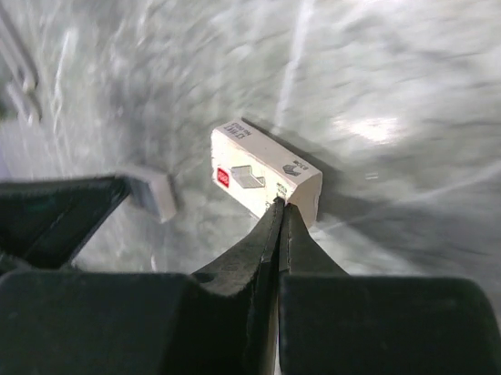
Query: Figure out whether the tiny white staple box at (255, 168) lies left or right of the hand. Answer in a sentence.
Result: The answer is left.
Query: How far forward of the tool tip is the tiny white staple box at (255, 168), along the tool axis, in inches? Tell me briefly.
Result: About 0.6 inches along the axis.
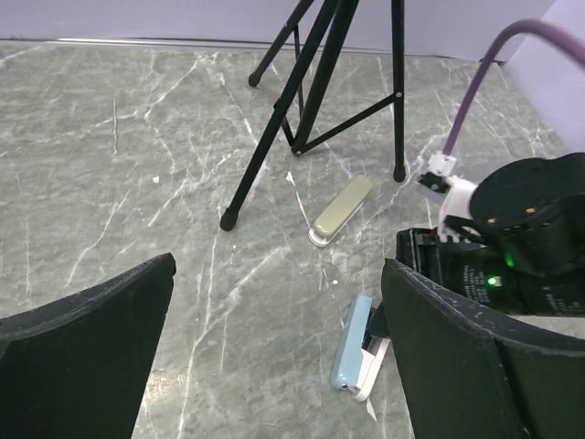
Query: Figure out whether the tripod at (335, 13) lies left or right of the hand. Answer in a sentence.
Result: The answer is right.
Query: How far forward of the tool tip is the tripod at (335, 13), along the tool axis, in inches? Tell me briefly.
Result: About 9.3 inches along the axis.
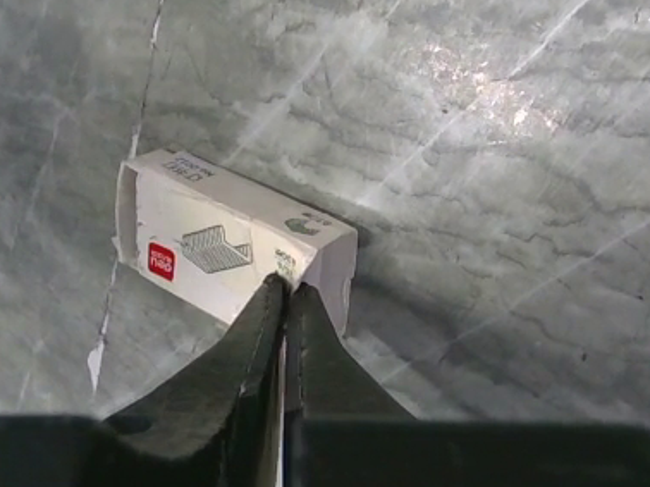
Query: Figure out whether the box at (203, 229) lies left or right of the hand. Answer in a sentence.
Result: The answer is left.
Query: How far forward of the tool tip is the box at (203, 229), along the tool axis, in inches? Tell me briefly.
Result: About 0.6 inches along the axis.
